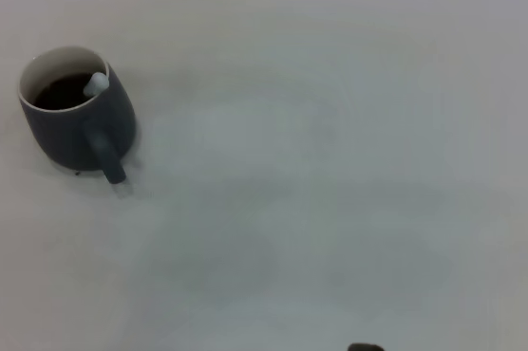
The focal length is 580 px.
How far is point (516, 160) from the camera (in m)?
0.569
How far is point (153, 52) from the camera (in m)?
0.636
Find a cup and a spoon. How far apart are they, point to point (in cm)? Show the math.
Cup: at (76, 113), depth ≈ 49.6 cm
Spoon: at (96, 85), depth ≈ 50.8 cm
Difference across the image ≈ 3.0 cm
Depth difference = 50.8 − 49.6 = 1.2 cm
Distance = √(difference across the image² + depth difference²) = √(3.0² + 1.2²) = 3.2 cm
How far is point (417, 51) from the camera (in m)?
0.639
